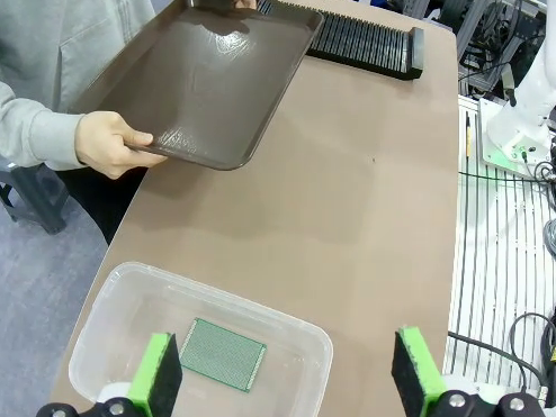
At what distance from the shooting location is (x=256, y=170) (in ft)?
2.461

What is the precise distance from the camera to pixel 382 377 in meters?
0.583

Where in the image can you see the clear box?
(96, 323)

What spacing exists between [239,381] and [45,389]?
1178 millimetres

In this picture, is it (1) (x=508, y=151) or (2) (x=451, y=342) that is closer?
(2) (x=451, y=342)

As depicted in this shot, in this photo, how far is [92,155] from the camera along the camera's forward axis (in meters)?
0.482

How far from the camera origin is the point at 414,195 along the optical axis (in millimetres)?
753

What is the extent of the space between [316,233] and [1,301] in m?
1.475

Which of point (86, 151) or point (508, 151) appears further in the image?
point (508, 151)

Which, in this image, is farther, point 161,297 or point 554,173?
point 554,173

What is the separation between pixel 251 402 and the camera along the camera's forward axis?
0.553 metres

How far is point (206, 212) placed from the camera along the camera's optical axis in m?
0.700

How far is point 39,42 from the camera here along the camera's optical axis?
1.664 ft

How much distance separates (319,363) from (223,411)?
165 mm

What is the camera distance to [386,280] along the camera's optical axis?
2.179 feet

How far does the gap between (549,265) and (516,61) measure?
6.356ft

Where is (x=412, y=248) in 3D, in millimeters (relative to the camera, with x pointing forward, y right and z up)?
(696, 240, -72)

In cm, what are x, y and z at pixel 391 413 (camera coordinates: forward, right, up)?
(55.5, 17.3, -31.5)
